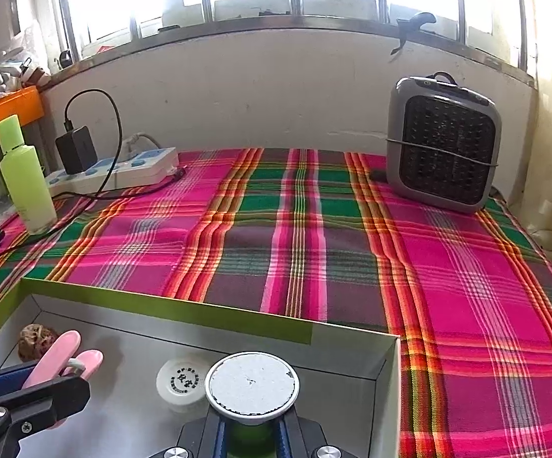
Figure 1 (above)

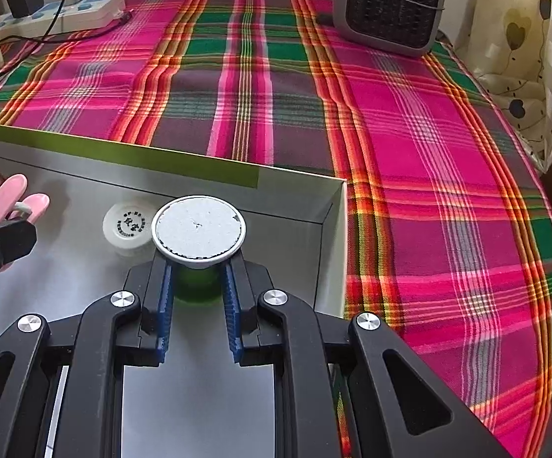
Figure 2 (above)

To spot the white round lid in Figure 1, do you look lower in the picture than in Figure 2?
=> Yes
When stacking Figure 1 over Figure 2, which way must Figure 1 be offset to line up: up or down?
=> Up
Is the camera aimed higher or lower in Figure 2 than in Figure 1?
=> Lower
